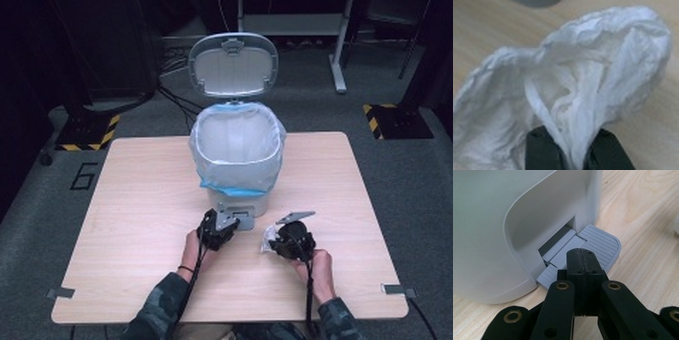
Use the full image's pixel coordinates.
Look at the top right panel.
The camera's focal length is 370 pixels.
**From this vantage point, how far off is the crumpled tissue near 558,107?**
8.4 cm

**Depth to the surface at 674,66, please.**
13.7 cm

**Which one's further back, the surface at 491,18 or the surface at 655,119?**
the surface at 491,18

